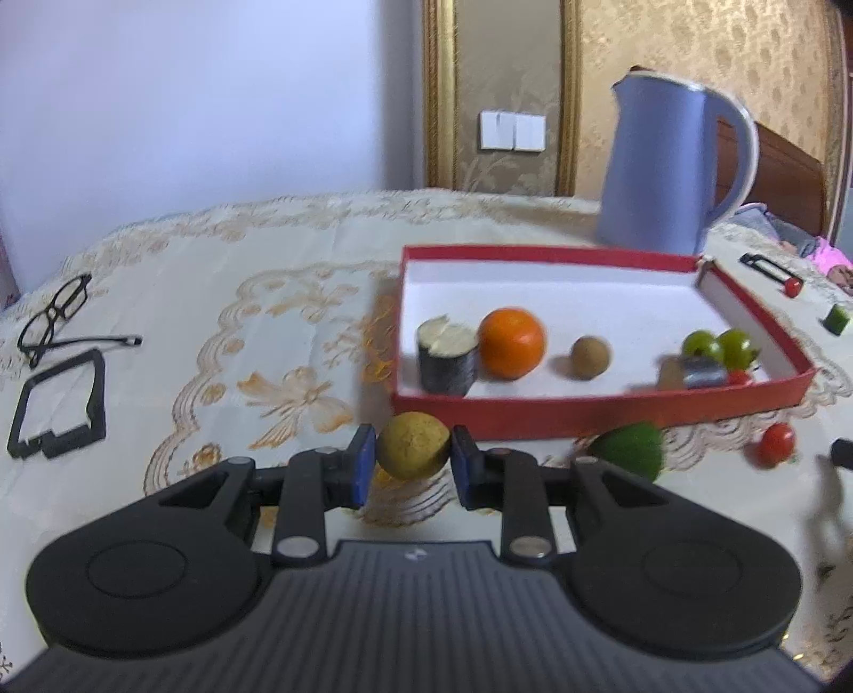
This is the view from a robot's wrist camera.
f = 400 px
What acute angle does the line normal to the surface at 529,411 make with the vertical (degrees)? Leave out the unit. 88
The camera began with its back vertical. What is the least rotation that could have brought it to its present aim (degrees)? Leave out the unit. 35
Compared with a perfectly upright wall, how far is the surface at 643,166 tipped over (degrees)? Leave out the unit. 6
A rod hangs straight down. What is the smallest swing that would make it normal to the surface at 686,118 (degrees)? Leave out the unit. 84
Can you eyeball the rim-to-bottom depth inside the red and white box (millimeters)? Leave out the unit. 31
